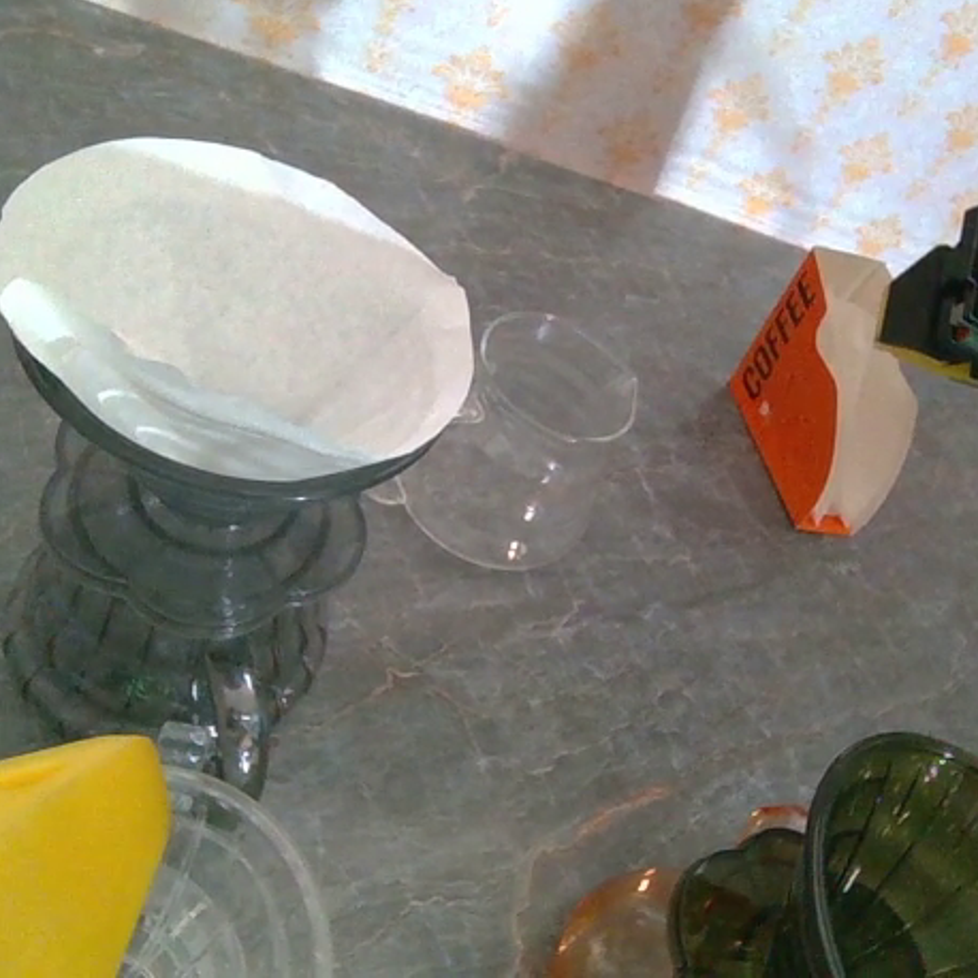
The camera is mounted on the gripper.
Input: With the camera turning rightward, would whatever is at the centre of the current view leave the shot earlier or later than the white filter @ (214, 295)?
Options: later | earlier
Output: later
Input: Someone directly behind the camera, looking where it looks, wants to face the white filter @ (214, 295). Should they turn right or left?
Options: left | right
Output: left
